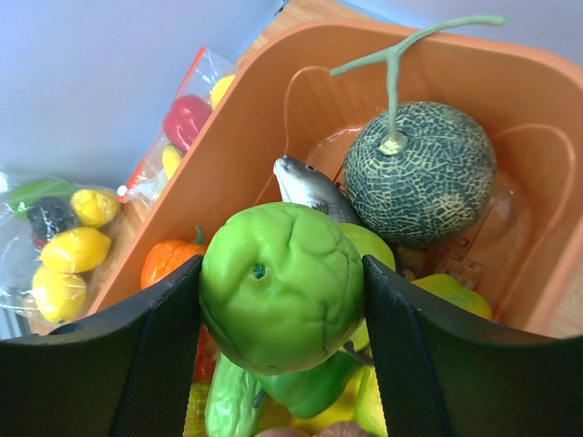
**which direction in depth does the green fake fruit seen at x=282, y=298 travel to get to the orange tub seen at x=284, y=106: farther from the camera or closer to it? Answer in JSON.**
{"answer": "farther"}

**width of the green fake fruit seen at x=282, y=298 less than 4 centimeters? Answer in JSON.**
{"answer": false}

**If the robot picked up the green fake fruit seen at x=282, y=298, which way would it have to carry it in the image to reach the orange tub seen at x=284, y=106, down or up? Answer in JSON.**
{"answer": "up"}

